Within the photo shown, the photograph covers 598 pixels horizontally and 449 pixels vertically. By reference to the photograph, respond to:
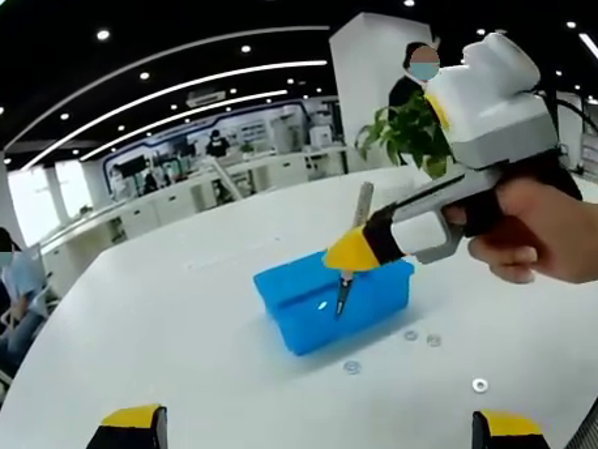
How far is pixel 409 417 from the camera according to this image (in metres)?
0.171

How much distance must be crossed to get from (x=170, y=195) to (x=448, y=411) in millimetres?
2749

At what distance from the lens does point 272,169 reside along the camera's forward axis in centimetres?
277.5

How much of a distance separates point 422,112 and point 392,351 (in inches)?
23.24

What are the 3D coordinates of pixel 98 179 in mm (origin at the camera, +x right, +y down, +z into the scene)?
(-4302, -1193, 4768)

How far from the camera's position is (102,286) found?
0.586 m

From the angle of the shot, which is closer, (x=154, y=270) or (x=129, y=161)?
(x=154, y=270)

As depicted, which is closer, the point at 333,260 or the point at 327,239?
the point at 333,260

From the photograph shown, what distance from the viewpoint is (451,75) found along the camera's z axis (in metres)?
0.120

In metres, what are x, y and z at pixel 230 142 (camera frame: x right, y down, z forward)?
(-1.333, -1.620, 5.118)

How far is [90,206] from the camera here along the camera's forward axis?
4281 millimetres

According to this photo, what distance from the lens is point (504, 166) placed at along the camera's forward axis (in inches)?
4.74

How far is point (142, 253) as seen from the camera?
0.745 m

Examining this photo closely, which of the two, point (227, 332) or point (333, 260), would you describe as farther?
point (227, 332)

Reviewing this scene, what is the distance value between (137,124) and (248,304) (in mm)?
6076

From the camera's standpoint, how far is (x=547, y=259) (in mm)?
122

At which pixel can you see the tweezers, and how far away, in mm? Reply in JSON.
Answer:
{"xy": [344, 290], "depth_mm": 211}

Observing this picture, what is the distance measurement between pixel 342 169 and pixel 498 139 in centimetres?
388.7
